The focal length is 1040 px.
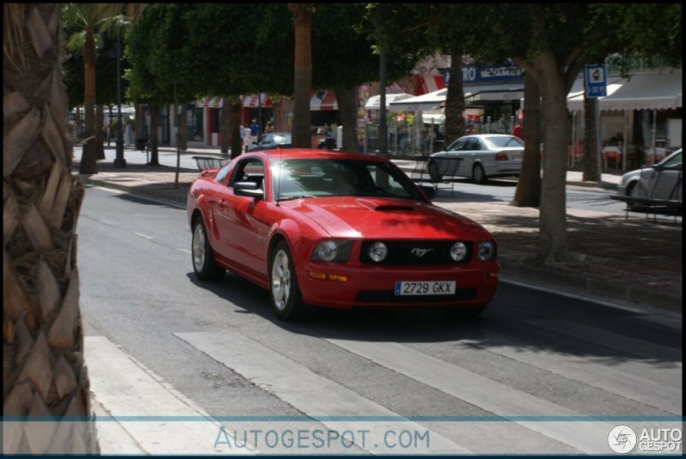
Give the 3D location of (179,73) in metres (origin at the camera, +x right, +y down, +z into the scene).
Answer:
(-4.51, -4.31, 28.69)

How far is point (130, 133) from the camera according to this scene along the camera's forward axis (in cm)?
7969

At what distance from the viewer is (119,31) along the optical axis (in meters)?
38.8

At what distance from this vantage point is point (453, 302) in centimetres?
905

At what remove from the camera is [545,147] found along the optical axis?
43.7ft

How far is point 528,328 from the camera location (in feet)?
30.2

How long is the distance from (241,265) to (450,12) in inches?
179

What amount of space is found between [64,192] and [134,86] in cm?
3114

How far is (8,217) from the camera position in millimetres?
3199

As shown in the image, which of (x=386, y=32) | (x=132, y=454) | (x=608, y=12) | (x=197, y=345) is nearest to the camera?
(x=132, y=454)

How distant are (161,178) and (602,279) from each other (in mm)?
23393

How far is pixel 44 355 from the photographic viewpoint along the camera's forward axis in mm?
3277

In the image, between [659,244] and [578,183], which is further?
[578,183]

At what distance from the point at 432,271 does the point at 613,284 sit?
10.3ft

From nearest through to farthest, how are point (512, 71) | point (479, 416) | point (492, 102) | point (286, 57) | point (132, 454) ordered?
point (132, 454) → point (479, 416) → point (512, 71) → point (286, 57) → point (492, 102)

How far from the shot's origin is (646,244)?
1512 cm

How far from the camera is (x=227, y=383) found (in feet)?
22.9

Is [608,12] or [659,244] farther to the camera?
[659,244]

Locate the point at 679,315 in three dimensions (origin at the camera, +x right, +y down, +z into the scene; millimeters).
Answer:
(3265, 835, 10102)

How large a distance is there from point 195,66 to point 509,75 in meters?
20.4

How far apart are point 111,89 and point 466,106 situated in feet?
53.3

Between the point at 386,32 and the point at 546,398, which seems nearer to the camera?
the point at 546,398

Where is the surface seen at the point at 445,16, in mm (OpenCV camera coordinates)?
(1281, -2653, 12992)
